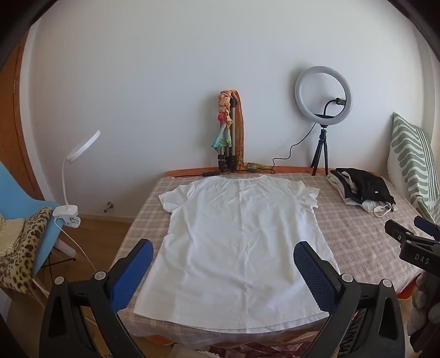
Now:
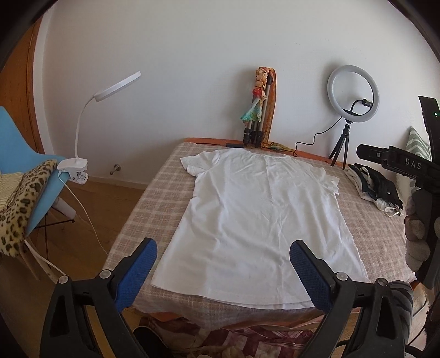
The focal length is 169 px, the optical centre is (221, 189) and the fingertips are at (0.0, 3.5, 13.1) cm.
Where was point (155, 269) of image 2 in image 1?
[136, 300]
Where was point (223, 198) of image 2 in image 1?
[193, 232]
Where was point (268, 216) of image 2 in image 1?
[236, 244]
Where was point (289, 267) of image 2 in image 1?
[254, 294]
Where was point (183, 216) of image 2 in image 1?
[158, 253]
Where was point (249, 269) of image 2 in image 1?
[214, 297]
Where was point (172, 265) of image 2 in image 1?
[149, 296]
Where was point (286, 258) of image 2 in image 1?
[251, 285]
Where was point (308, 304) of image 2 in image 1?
[275, 328]
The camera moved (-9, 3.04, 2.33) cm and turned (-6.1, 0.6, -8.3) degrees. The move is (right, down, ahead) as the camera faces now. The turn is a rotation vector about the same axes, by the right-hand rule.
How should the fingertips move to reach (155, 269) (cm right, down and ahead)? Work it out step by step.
Match in image 1: (136, 300)
Lens distortion: too large to triangulate
Depth ≈ 25.7 cm
Right of the camera ≈ -11.6 cm
Down from the camera ≈ 14.0 cm
From the fingertips = (right, down, depth) - fingertips = (-11.6, 14.0, 25.7) - (0.0, 3.5, 13.1) = (-11.6, 10.5, 12.6) cm
Would closing now pinch that exact spot? no
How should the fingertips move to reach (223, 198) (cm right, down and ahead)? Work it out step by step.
Match in image 1: (193, 232)
Lens distortion: small
Corrected for the turn = (193, 232) rotated by (6.1, -0.6, 8.3) degrees = (187, 209)
Parallax in x = 187 - 223 = -36 px
Pixels from centre = 187 - 221 = -34 px
Depth = (focal length · move right - pixels from centre · move ahead) / parallax = (169 · (-9) - (-34) · 2.33) / (-36) = (-1521 - (-79.22)) / (-36) = -1441.78 / (-36) = 40.0 cm
Right of the camera = (x - centre x) · depth / focal length = (223 - 221) · 40.0 / 169 = 0.5 cm
Down from the camera = (y - centre y) · depth / focal length = (198 - 189) · 40.0 / 169 = 2.1 cm
From the fingertips = (right, down, depth) - fingertips = (0.5, 2.1, 40.0) - (0.0, 3.5, 13.1) = (0.5, -1.4, 26.9) cm
Would closing now pinch that exact spot? no
